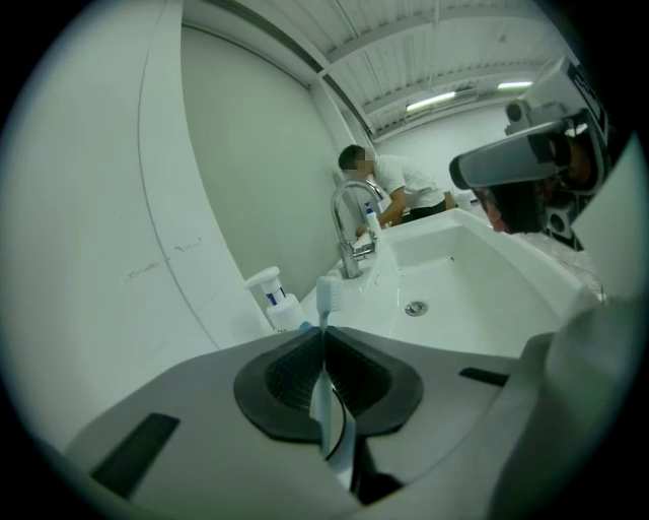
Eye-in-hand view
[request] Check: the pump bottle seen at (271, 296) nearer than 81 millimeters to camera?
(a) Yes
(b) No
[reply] (b) No
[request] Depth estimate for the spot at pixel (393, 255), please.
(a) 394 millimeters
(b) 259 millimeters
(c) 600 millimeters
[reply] (c) 600 millimeters
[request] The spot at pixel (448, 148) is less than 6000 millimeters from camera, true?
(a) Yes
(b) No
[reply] (a) Yes
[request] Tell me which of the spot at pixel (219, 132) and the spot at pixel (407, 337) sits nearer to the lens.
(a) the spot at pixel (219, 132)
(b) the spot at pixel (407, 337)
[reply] (b) the spot at pixel (407, 337)
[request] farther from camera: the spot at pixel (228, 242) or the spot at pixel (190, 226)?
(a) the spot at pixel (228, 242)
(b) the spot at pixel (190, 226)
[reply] (a) the spot at pixel (228, 242)
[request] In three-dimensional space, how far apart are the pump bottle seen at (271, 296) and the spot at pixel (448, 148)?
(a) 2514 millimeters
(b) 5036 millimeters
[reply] (b) 5036 millimeters
